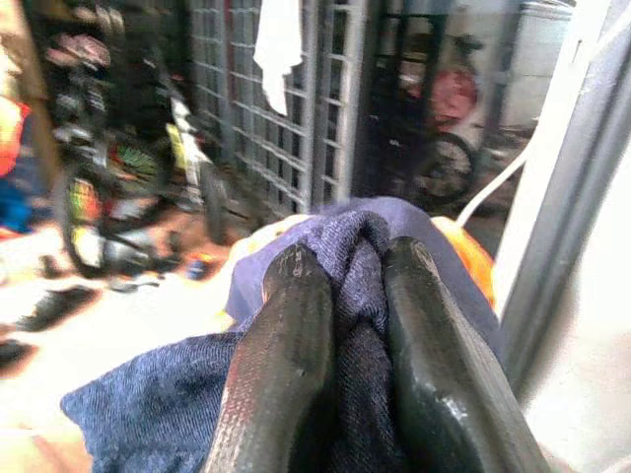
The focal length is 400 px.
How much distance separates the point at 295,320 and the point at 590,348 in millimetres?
899

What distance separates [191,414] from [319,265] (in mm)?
47

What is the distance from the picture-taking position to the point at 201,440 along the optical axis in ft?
0.290

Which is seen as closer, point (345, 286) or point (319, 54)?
point (345, 286)

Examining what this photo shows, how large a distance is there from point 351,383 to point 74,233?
1420 millimetres

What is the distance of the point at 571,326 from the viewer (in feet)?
2.558

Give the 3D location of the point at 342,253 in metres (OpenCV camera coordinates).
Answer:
(0.005, 0.005, 0.080)

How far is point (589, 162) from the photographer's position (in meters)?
0.658

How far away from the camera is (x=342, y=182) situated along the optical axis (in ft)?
4.196

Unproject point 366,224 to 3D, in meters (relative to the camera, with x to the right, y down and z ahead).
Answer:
(0.011, -0.001, 0.086)

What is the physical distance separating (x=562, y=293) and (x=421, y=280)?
82.5cm

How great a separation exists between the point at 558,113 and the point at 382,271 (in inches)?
32.08

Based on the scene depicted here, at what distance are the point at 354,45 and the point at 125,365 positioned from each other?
1.183 meters

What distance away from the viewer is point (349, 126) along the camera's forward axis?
1.213 m

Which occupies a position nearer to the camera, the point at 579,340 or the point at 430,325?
the point at 430,325

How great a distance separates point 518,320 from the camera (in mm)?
820

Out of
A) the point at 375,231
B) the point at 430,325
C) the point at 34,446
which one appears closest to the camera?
the point at 430,325

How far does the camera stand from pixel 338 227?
0.273ft

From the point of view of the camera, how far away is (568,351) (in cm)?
79.4

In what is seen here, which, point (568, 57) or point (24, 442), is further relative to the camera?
point (24, 442)

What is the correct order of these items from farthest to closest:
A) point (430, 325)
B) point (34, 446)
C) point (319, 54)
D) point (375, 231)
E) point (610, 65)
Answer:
point (319, 54) > point (34, 446) > point (610, 65) > point (375, 231) > point (430, 325)

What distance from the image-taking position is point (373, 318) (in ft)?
0.232

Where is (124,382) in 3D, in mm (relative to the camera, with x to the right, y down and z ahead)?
(-46, 37, 96)
